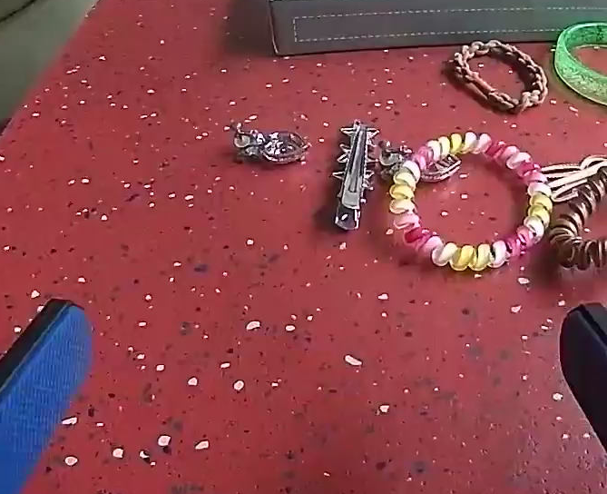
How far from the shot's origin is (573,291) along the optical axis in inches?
7.15

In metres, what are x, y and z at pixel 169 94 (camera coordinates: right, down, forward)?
(-0.074, -0.081, 0.292)

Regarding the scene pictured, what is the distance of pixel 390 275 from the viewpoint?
19.7 centimetres

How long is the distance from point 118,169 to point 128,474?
0.488 ft

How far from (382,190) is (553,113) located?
10.0 centimetres

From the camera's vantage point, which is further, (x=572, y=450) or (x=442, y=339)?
(x=442, y=339)

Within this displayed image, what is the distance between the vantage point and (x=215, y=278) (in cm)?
20.5

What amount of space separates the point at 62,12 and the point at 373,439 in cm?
102.0

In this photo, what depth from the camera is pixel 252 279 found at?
203mm

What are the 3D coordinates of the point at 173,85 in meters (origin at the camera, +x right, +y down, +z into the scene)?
(-0.073, -0.088, 0.298)

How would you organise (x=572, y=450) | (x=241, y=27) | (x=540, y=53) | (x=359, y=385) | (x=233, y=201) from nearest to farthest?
1. (x=572, y=450)
2. (x=359, y=385)
3. (x=233, y=201)
4. (x=540, y=53)
5. (x=241, y=27)

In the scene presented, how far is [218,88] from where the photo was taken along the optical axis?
29.1 cm

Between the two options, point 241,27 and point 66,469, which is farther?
point 241,27

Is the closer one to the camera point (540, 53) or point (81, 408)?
point (81, 408)

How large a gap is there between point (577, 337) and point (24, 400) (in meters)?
0.10

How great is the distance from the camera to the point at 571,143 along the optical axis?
23.3cm

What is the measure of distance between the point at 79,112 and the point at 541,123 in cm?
24.5

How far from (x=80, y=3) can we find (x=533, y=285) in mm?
1006

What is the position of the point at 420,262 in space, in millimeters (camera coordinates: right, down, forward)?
(42, 6, 199)

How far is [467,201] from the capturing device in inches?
8.53

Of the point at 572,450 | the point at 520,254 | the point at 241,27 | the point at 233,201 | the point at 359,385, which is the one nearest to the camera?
the point at 572,450

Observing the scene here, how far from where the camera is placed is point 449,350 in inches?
6.86

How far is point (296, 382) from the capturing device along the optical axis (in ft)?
0.57
